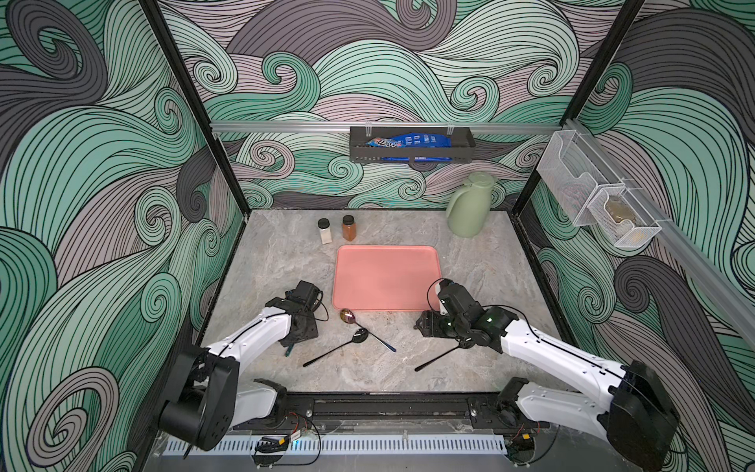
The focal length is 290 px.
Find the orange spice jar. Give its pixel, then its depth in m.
(349, 226), 1.077 m
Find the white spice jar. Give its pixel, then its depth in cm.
(323, 223), 105.9 cm
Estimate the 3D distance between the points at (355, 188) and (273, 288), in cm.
50.9
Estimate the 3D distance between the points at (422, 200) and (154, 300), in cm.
99.2
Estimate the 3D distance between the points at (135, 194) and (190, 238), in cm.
24.4
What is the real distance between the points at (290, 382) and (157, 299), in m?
0.42
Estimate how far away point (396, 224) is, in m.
1.19
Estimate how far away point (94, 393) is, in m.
0.58
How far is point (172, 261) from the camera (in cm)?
81.7
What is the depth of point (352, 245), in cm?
110.6
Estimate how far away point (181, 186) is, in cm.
85.2
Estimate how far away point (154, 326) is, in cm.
74.8
